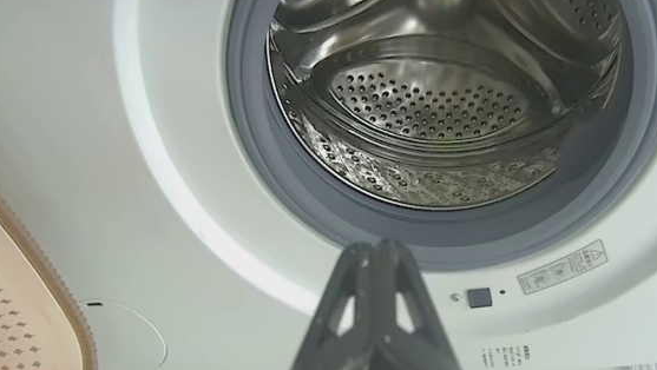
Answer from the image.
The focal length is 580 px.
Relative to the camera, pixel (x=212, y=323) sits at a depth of 61 cm.
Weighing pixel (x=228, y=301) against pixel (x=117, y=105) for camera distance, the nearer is pixel (x=117, y=105).
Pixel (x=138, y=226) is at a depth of 55 cm.
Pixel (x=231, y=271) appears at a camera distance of 56 cm.
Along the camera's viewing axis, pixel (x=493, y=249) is 52 cm out.
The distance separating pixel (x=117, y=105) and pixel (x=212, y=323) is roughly 24 cm.
